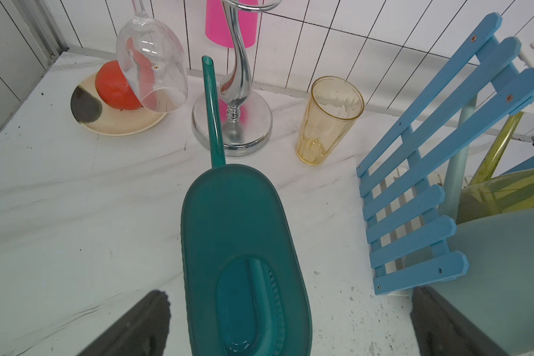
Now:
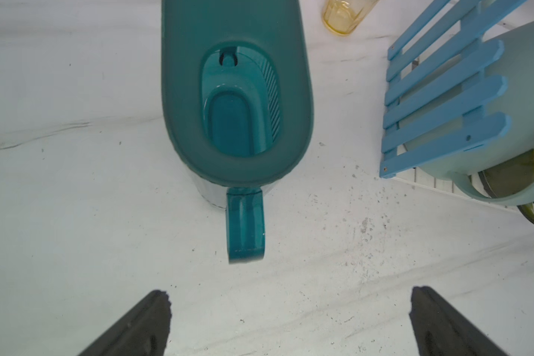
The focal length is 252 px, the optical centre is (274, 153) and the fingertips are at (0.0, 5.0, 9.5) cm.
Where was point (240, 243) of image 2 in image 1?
out of view
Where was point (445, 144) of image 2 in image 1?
[424, 272]
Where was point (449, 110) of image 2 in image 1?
[419, 240]
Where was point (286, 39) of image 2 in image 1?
[278, 243]
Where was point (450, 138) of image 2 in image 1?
[426, 267]
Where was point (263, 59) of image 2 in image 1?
[263, 264]
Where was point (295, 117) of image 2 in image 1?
[297, 321]
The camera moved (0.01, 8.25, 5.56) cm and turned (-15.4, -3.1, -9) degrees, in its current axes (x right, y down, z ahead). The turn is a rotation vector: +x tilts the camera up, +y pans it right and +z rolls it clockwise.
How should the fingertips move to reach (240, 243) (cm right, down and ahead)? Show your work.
Match in image 1: out of view, so can't triangulate
Estimated depth ≈ 15.4 cm
Right of the camera ≈ -2.1 cm
Down from the camera ≈ 5.1 cm
From the fingertips = (right, down, depth) − fingertips = (-2.1, 5.1, 15.4) − (0.0, 5.0, 9.5) = (-2.1, 0.1, 5.9) cm
Is that point where the fingertips would close? no
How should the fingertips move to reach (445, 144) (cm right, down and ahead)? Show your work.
Match in image 1: (424, 272)
Lens distortion: small, but non-square pixels can throw off triangulation
Estimated depth ≈ 25.0 cm
Right of the camera = (x − centre x) × depth / focal length = (445 − 274) × 25.0 / 252 = 17.0 cm
Down from the camera = (y − centre y) × depth / focal length = (144 − 153) × 25.0 / 252 = -0.9 cm
From the fingertips = (right, down, depth) − fingertips = (17.0, -0.9, 25.0) − (0.0, 5.0, 9.5) = (17.0, -5.9, 15.5) cm
Is that point where the fingertips would close? no
